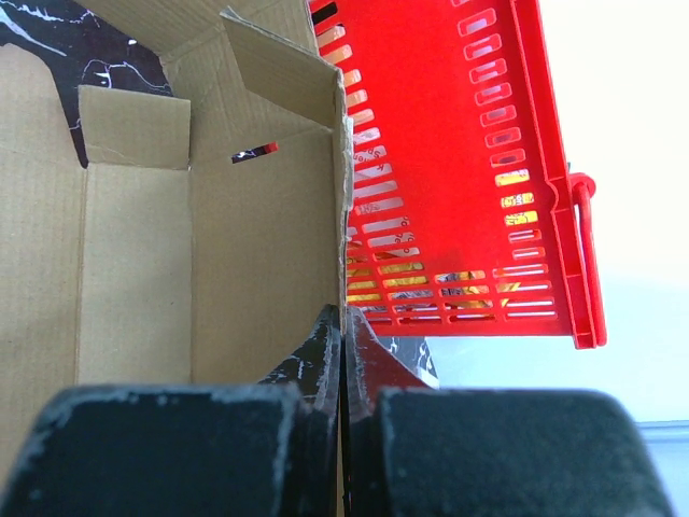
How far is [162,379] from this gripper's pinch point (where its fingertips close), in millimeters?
113

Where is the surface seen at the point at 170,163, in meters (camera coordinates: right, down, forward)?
(-0.096, -0.054, 0.226)

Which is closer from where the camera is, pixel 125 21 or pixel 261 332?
pixel 261 332

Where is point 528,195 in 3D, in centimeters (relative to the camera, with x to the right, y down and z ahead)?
(13.3, -5.0, 31.1)

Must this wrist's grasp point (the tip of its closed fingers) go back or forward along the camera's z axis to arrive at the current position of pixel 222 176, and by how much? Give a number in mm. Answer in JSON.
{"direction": "forward", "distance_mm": 63}

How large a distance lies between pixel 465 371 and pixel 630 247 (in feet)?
1.11

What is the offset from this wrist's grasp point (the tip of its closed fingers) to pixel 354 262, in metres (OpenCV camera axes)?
(0.008, -0.020, 0.255)

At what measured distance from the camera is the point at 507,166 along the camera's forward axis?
307 mm

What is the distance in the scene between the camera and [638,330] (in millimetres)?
637

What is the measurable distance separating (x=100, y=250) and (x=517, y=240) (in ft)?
0.94

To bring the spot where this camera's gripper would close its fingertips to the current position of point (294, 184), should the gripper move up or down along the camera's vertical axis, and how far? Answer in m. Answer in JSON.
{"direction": "up", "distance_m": 0.053}

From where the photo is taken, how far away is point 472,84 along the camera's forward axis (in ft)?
0.95

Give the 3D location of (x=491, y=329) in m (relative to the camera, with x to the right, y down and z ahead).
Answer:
(0.130, 0.060, 0.383)

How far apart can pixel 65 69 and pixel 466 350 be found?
69.6 cm

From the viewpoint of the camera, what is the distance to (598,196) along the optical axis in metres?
0.59

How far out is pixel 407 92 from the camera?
30.7 centimetres

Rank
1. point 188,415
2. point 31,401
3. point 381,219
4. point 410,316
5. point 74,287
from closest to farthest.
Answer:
point 188,415 < point 31,401 < point 74,287 < point 381,219 < point 410,316

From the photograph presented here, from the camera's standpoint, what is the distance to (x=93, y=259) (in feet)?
0.65

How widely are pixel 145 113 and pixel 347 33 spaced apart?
16.4 centimetres

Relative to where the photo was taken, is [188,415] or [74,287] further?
[74,287]

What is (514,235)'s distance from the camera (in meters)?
0.33

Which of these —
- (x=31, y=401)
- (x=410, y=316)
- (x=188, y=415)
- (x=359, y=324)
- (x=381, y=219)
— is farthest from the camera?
(x=410, y=316)

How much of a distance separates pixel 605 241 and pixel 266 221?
1.920 ft

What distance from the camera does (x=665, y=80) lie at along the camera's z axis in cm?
51.2

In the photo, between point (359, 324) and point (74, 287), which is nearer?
point (359, 324)

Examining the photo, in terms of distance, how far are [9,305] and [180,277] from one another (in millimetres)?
72

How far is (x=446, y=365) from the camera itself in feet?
2.56
